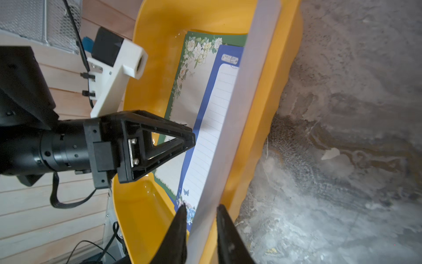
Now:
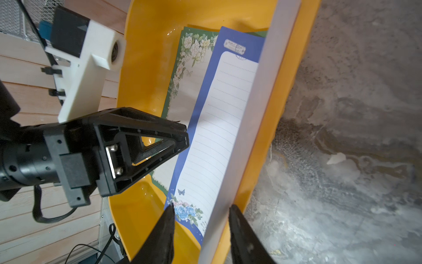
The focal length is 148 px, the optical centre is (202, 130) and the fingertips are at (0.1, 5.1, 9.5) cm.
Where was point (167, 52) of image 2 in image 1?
[172, 55]
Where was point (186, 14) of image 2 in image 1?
[189, 19]
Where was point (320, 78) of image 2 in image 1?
[314, 75]
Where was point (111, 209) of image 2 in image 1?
[115, 207]
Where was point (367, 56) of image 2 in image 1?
[359, 52]
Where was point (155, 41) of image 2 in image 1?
[161, 46]
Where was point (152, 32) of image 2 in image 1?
[158, 37]
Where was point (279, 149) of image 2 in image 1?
[275, 146]
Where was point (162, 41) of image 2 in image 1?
[167, 45]
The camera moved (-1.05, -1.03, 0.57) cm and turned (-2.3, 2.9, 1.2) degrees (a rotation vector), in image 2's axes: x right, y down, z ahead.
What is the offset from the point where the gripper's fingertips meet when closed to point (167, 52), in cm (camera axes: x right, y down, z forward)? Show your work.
Match in image 1: (172, 55)
Lens distortion: small
Without the rotation = (172, 55) rotated by (2.3, -2.9, -1.2) degrees = (162, 47)
Shift in x = 162 - 167 = -5 px, too small to triangulate
Depth by eye ≈ 25.0 cm
Right of the camera ≈ -5.9 cm
Down from the camera ≈ -12.3 cm
From the fingertips = (right, down, depth) - fingertips = (-5.9, -12.3, 25.0) - (0.1, 5.1, 9.5) = (-6.0, -17.4, 15.5) cm
Between the fingers? no
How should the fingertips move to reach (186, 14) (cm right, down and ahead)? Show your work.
Match in image 1: (189, 19)
Lens distortion: small
Without the rotation = (189, 19) rotated by (2.3, -2.9, -1.2) degrees = (178, 9)
Shift in x = 178 - 186 = -8 px, too small to triangulate
Depth by eye ≈ 20.7 cm
Right of the camera ≈ -2.2 cm
Down from the camera ≈ -15.1 cm
From the fingertips = (right, down, depth) - fingertips = (-2.2, -15.1, 20.7) - (0.1, 5.1, 9.5) = (-2.3, -20.2, 11.2) cm
Between the fingers? no
